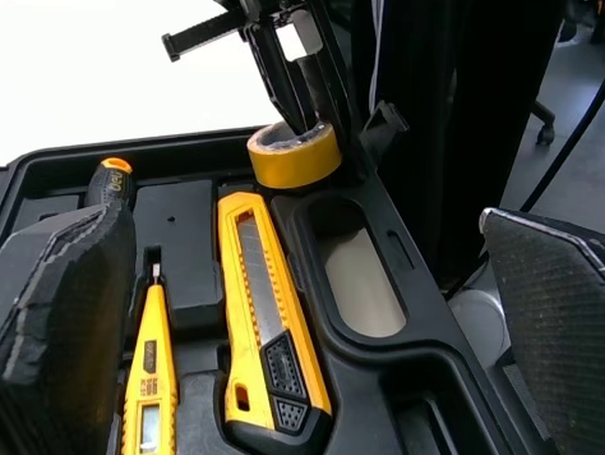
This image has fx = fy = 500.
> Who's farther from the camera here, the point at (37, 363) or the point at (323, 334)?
point at (323, 334)
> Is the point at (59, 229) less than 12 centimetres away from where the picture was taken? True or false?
True.
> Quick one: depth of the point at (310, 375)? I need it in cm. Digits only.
17.2
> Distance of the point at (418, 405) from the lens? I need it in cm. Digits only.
18.0
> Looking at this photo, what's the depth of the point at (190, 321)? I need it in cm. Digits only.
19.8
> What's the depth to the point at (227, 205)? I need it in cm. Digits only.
24.3
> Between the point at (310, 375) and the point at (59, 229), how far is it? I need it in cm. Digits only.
11.9
